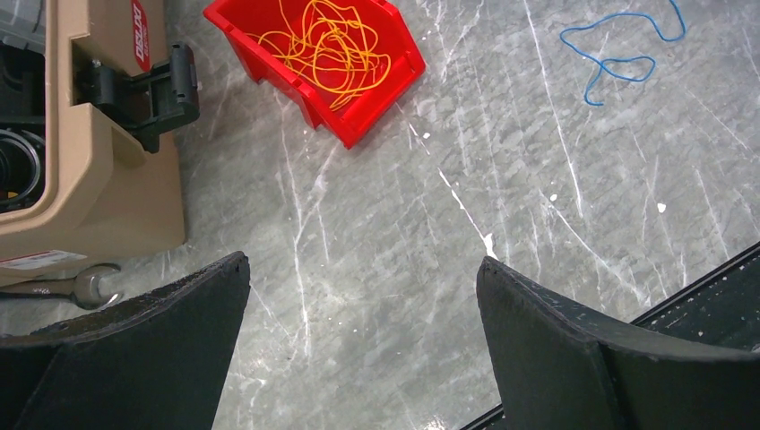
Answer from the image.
Question: Along the gripper's forward direction, how far do the fingertips have left to the white label located at column 46, row 259?
Answer: 89 mm

Question: Give me the range from the camera to the wrench located at column 77, row 290.
Answer: 367 mm

Question: Is the separation between the red sticker located at column 135, row 38 and the tool tip below 470 mm?
Answer: yes

Question: How far do the fingertips need to slide left or right to match up with the red bin located at column 244, row 18?
Answer: left: 133 mm

Question: left or right for the wrench located at column 77, row 290
Answer: left

Question: left or right for the white label located at column 46, row 259
Answer: left

